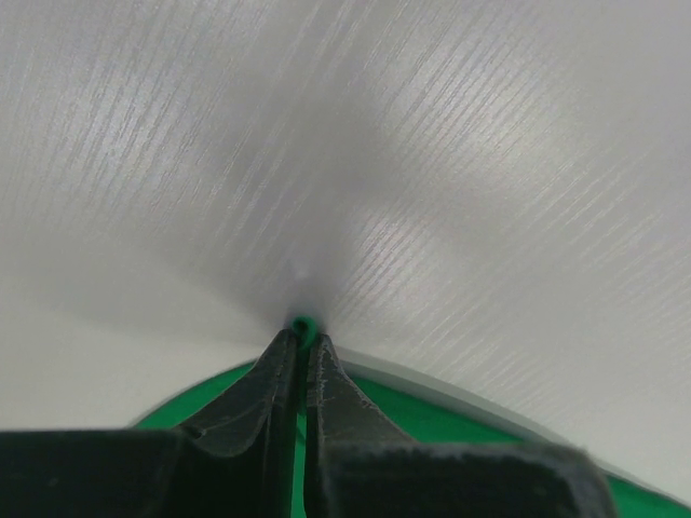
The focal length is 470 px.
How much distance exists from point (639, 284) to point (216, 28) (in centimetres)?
13.6

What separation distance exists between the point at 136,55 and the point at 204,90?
1.5cm

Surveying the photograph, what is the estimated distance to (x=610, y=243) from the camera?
13.2 centimetres

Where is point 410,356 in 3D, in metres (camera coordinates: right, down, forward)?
(0.022, 0.033, 0.156)

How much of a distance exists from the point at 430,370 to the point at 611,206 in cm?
7.6

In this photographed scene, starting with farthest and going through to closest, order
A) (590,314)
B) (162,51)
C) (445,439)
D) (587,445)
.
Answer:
(587,445)
(445,439)
(590,314)
(162,51)

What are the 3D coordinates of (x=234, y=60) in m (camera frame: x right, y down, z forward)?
(-0.024, -0.042, 0.099)

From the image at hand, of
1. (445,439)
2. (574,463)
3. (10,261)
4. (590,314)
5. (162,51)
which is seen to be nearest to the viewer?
(574,463)

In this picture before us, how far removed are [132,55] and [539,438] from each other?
0.629 feet

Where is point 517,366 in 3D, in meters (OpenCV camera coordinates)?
(0.059, 0.037, 0.161)

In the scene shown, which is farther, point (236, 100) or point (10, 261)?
point (10, 261)

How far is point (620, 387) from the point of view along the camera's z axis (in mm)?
172

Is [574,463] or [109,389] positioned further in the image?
[109,389]

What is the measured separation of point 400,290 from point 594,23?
0.080m

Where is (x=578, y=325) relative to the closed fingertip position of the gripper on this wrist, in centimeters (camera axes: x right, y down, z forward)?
(8.8, -0.4, 0.3)

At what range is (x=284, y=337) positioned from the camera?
13.2 cm

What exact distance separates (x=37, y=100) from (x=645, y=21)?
0.435 ft

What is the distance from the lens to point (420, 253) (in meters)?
0.131

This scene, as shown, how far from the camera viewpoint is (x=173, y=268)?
0.130 meters

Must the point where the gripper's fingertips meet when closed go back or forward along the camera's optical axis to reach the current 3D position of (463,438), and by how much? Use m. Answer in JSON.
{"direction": "forward", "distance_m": 0.026}

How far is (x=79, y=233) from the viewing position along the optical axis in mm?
122

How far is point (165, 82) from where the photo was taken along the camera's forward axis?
0.100 meters

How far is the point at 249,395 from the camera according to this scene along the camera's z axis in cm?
9.0

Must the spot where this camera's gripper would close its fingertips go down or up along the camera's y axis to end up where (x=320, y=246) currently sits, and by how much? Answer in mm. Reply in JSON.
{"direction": "up", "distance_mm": 29}

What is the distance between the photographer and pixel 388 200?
12.0 centimetres

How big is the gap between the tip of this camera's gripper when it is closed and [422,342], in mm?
38
